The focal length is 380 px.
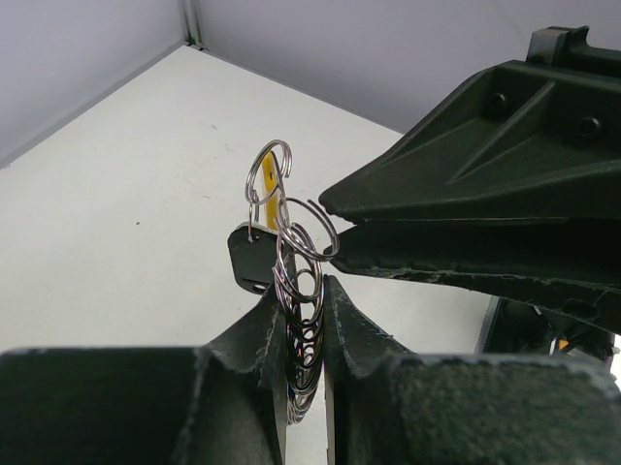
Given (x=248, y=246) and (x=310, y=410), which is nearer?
(x=248, y=246)

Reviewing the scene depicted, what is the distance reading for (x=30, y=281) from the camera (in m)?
0.466

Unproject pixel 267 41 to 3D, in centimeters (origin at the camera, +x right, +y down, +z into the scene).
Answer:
(-8.5, -38.0, 73.5)

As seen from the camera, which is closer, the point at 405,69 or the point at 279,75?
the point at 405,69

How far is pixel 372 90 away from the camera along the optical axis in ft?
2.301

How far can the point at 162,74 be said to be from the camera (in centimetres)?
71.1

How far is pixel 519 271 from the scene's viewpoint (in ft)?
0.369

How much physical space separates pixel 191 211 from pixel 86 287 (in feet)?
0.537

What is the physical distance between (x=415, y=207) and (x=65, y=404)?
93 mm

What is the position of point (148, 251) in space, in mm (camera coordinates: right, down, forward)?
(-214, 20, 501)

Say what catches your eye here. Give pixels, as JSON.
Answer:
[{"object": "thin silver wire keyring", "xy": [326, 223]}]

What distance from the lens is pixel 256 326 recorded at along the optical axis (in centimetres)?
9.2

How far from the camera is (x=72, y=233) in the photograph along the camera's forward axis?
508 mm

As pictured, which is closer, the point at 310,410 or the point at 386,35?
the point at 310,410

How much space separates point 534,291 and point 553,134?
5.0cm

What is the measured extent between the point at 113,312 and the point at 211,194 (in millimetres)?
208

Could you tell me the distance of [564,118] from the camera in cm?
11.7

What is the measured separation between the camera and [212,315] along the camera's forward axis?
1.506 feet
